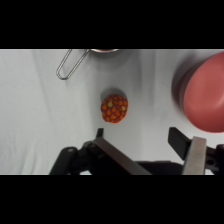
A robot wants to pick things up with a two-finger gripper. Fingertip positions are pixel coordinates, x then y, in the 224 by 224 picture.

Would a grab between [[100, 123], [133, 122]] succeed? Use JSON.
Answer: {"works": false, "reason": "slips"}

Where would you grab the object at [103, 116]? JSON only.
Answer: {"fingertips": [[97, 107], [131, 106]]}

